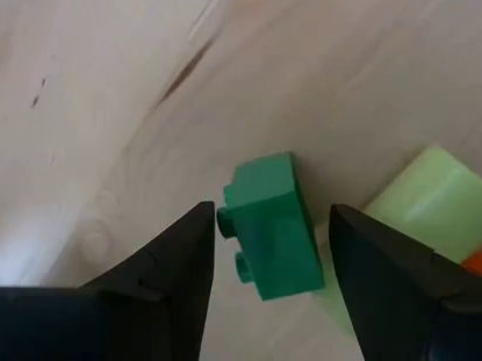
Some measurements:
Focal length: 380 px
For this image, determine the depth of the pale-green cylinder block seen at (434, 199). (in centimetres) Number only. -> 10.8
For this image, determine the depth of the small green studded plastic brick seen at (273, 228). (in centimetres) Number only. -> 10.4
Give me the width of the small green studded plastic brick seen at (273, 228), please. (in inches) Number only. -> 0.8
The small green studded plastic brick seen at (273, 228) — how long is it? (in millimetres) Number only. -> 43
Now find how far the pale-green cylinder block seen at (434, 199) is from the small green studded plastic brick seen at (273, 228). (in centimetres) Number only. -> 4.8
